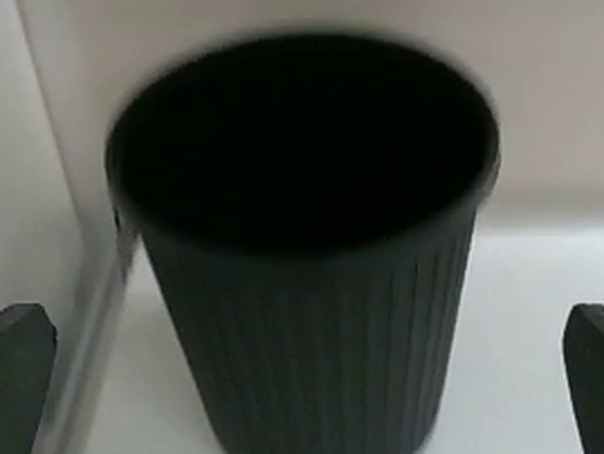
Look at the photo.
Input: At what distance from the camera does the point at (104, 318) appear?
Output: about 83.8 cm
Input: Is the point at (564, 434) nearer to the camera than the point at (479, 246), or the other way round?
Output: the point at (564, 434)
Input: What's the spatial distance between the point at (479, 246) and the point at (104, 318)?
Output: about 36.0 cm
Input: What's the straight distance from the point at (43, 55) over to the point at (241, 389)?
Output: about 39.2 cm
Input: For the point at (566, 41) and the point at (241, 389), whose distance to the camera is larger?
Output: the point at (566, 41)
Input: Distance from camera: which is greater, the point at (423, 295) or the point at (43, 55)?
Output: the point at (43, 55)
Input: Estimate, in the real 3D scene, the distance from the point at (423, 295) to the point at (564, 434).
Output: about 24.7 cm
